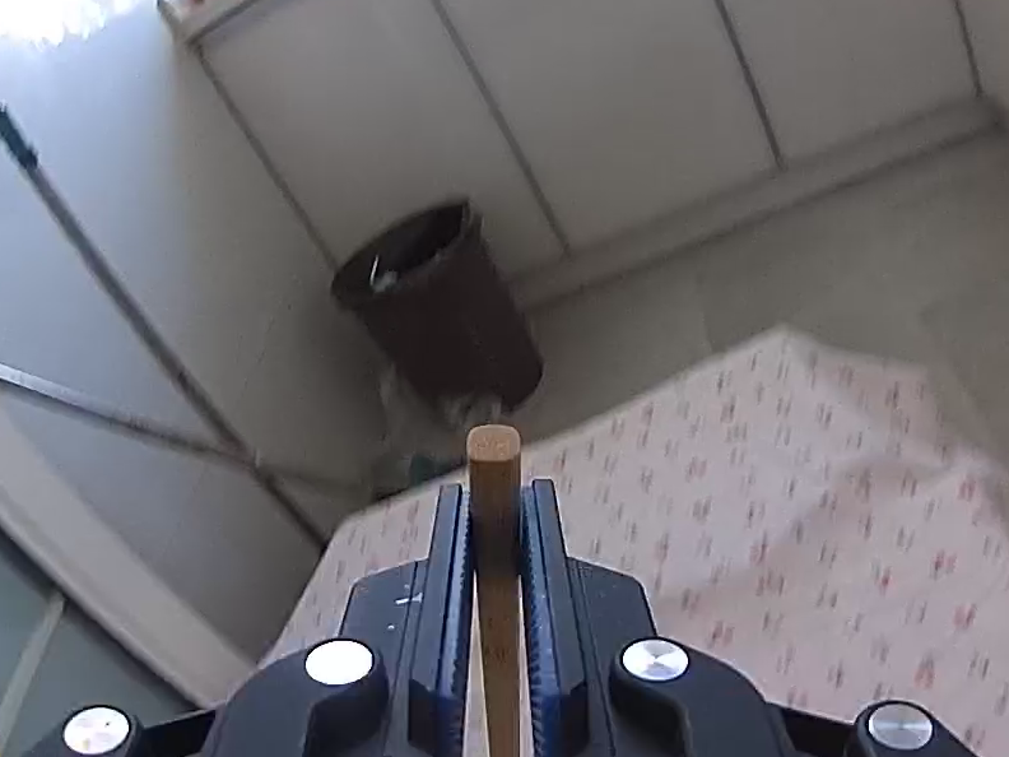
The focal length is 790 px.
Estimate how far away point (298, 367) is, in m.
1.194
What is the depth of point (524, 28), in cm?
117.0
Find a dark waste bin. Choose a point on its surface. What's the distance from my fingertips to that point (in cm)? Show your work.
Where the fingertips would meet: at (503, 536), depth ≈ 12.9 cm
Dark waste bin: at (429, 296), depth ≈ 111.3 cm
Ahead = object depth − fingertip depth = 111.3 − 12.9 = 98.4 cm
Right of the fingertips ≈ -9.7 cm
Down from the fingertips ≈ -6.9 cm
Distance = √(ahead² + right² + down²) = √(98.4² + (-9.7)² + (-6.9)²) = 99.1 cm
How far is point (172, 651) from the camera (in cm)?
60.6
